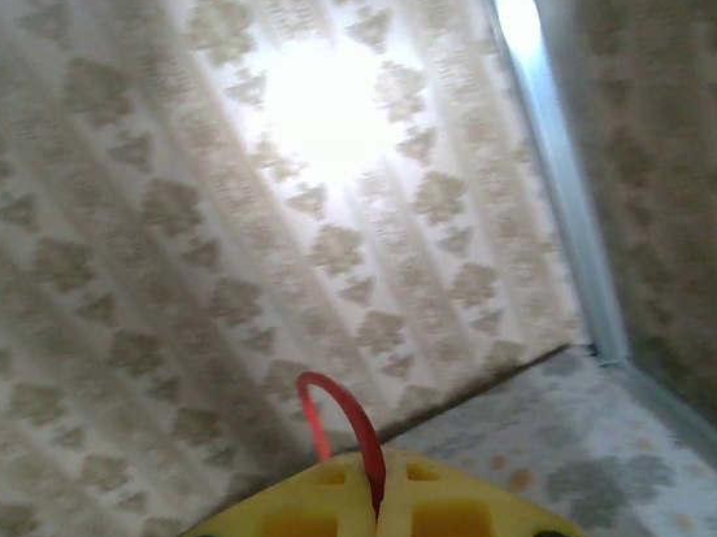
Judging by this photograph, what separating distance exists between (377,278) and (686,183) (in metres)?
0.350

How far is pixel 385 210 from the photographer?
620 millimetres

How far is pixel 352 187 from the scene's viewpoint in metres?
0.602

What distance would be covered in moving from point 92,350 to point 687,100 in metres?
0.665

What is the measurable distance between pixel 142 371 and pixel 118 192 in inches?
8.99

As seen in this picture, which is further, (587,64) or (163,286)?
(163,286)

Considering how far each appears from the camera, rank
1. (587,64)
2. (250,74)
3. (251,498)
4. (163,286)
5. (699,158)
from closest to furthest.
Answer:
(251,498) → (699,158) → (587,64) → (250,74) → (163,286)

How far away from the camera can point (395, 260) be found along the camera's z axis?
2.120ft

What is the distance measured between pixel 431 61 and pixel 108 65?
0.336 meters

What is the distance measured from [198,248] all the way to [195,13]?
24.6 centimetres

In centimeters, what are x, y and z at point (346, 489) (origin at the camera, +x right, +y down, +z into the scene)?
(-0.2, 3.3, 7.4)

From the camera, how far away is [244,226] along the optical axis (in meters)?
0.596

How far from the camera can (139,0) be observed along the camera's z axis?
498 millimetres

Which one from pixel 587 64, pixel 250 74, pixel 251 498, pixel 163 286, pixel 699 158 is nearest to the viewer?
pixel 251 498

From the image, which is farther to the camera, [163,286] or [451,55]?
[163,286]

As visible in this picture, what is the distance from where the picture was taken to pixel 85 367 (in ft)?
2.046

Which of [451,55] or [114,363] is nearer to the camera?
[451,55]

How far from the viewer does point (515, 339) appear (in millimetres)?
724

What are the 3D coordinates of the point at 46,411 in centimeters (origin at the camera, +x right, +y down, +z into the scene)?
(-39.3, 18.1, 63.5)

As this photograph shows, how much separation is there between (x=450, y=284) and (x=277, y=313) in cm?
22.9

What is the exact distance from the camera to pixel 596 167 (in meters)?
0.565

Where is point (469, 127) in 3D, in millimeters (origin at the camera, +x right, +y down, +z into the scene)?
(131, -166, 600)

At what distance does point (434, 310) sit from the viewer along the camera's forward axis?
683 mm
